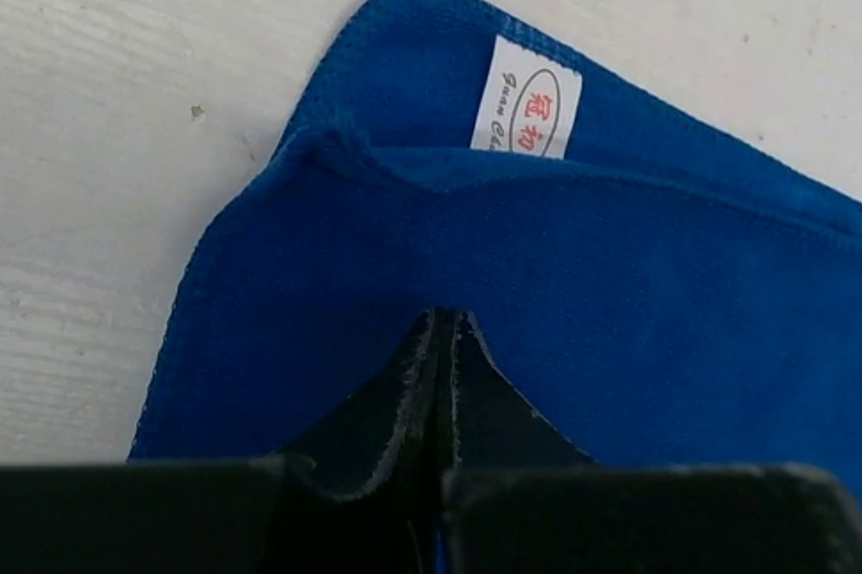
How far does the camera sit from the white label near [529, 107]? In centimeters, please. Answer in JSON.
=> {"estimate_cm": 17.0}
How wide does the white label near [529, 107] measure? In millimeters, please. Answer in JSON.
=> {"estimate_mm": 25}
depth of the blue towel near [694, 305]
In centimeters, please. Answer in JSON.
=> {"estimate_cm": 19.1}
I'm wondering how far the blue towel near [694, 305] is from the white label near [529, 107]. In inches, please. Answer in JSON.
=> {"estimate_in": 2.9}
